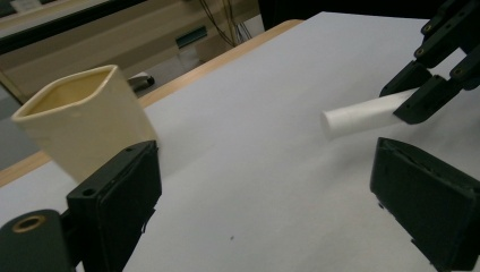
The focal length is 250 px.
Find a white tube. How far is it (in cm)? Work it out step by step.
Location: (363, 116)
Opposite edges: (366, 101), (373, 128)
Apparent size = sqrt((373 - 366)^2 + (128 - 101)^2) = 28 px
Real size: about 2.3 cm
Distance from the camera = focal length * real size / apparent size = 250 * 2.3 / 28 = 20.5 cm
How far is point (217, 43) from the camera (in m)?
1.63
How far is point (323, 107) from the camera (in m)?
0.30
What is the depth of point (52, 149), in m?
0.22
